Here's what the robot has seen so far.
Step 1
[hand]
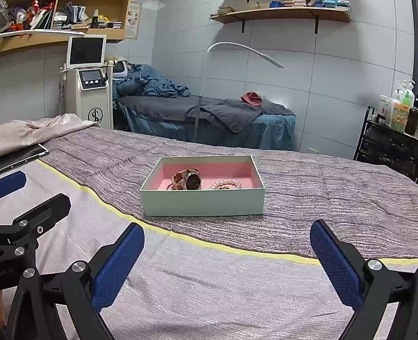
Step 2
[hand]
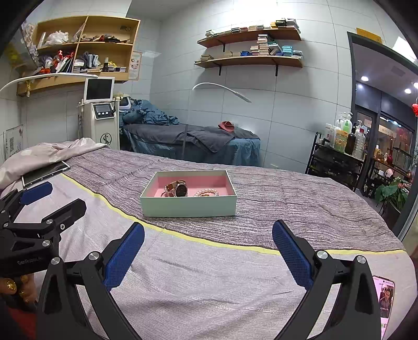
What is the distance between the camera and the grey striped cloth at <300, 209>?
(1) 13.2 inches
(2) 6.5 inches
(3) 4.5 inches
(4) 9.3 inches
1
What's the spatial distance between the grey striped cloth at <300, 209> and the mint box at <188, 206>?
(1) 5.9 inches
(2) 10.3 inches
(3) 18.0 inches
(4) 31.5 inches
2
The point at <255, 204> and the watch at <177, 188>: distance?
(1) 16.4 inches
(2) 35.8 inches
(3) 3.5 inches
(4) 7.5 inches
4
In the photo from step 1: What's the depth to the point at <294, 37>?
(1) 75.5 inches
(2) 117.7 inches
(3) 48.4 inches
3
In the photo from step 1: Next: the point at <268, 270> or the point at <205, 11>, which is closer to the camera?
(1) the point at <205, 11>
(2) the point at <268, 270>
2
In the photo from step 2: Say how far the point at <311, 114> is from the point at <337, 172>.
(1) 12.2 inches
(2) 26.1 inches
2
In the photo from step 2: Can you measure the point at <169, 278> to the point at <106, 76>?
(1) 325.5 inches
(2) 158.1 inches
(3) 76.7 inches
3
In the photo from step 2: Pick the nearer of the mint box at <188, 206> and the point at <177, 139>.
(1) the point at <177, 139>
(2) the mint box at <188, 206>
2
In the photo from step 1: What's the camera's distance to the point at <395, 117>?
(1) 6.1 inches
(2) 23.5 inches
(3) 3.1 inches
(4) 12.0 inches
2
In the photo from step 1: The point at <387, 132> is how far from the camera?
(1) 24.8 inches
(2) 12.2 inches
1
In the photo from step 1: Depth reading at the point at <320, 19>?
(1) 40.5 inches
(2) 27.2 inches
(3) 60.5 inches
1
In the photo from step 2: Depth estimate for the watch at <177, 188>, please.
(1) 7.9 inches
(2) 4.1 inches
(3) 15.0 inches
3
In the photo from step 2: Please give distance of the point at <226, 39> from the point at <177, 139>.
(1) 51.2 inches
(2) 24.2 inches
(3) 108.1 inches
1
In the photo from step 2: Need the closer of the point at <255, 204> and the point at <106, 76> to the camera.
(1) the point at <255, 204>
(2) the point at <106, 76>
1
